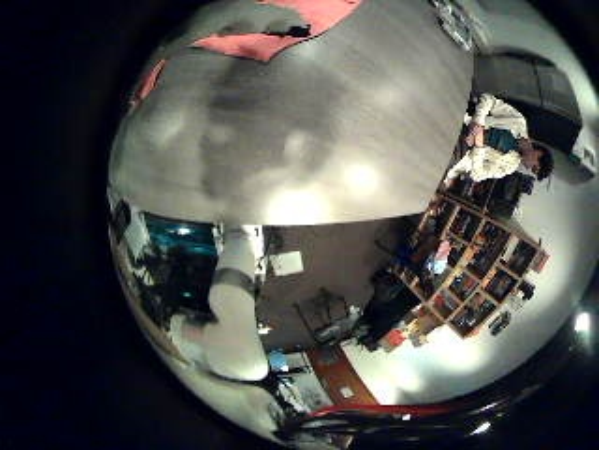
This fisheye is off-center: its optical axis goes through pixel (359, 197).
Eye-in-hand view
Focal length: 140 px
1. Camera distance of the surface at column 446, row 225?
Its depth is about 160 cm.
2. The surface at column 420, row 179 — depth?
Close to 41 cm.
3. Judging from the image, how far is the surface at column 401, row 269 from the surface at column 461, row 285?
It comes to 95 cm.
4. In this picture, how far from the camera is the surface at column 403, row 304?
That's 174 cm.
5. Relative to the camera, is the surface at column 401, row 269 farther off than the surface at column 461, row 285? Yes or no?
Yes
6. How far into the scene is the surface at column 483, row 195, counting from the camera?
Roughly 135 cm.
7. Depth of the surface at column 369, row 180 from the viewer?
It's roughly 32 cm from the lens.
